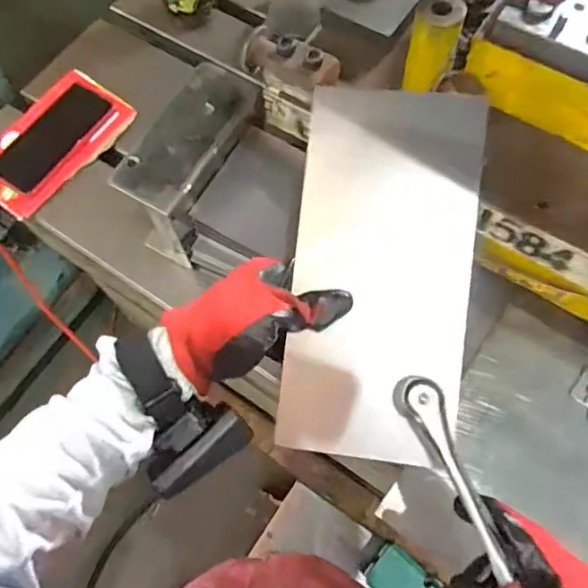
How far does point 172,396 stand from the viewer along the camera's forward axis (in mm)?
358

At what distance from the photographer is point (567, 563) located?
12.42 inches

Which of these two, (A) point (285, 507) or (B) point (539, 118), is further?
(A) point (285, 507)

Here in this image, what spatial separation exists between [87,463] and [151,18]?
0.65 metres

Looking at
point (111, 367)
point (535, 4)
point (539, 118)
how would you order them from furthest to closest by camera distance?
point (539, 118) > point (535, 4) > point (111, 367)

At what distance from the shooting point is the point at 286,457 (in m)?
1.28

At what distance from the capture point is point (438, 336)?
374mm

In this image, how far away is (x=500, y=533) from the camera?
1.107 ft

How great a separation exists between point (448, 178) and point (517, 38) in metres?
0.17

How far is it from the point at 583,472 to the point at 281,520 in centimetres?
89.8

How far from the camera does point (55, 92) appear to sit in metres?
0.71

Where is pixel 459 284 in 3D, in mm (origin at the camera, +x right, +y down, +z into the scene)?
(113, -6, 374)

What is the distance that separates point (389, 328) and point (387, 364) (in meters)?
0.03

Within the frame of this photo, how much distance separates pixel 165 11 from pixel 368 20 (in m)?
0.34

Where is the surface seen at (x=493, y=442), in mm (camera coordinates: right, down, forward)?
(198, 147, 545)

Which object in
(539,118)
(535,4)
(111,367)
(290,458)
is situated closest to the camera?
(111,367)

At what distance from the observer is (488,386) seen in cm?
56.2

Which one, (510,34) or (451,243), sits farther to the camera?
(510,34)

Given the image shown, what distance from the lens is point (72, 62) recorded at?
2.438 ft

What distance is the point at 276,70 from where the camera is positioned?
52.8 cm

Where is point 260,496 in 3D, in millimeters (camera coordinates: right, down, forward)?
(-79, 475, 1291)

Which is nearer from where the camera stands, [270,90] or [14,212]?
[270,90]

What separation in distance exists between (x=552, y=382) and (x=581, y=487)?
0.329 ft
